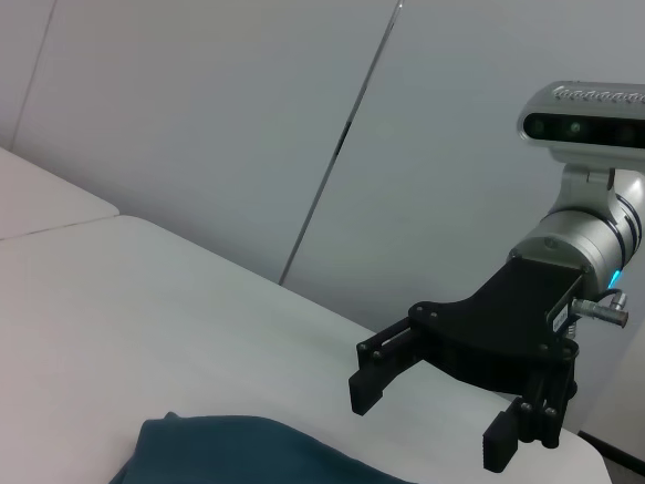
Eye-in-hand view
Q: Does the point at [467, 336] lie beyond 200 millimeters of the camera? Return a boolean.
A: True
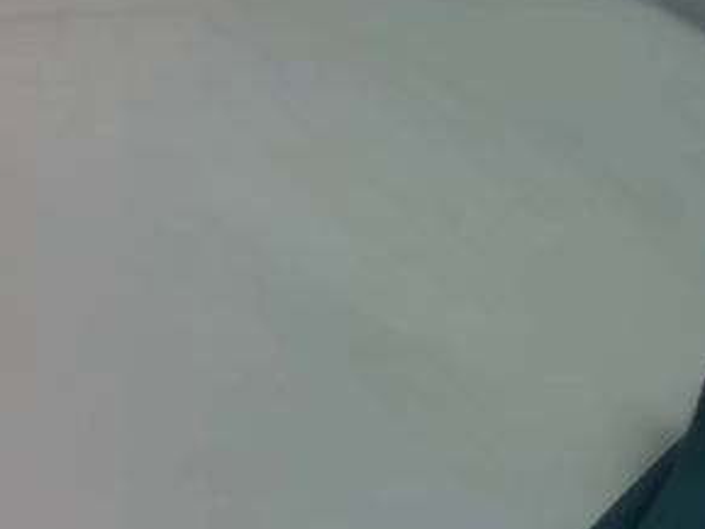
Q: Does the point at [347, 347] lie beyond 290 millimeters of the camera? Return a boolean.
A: True
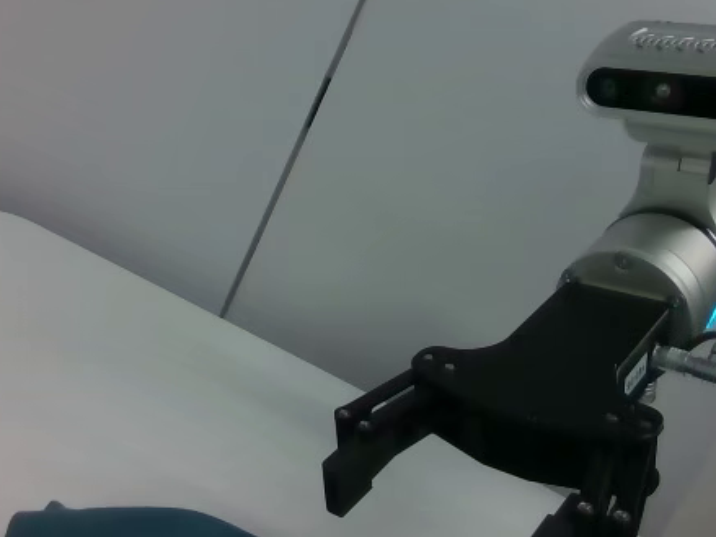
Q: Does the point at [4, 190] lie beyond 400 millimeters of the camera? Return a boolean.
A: True
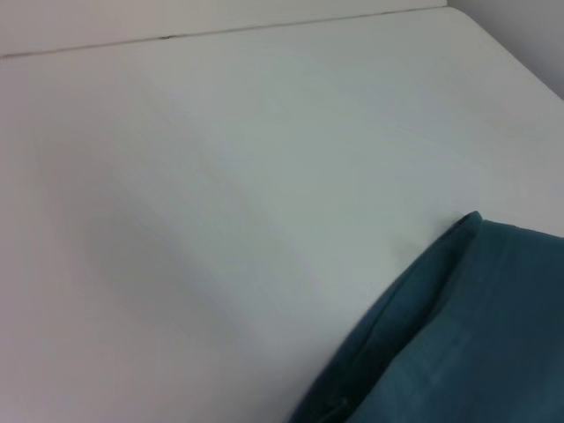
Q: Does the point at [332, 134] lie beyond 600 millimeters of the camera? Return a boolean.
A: False
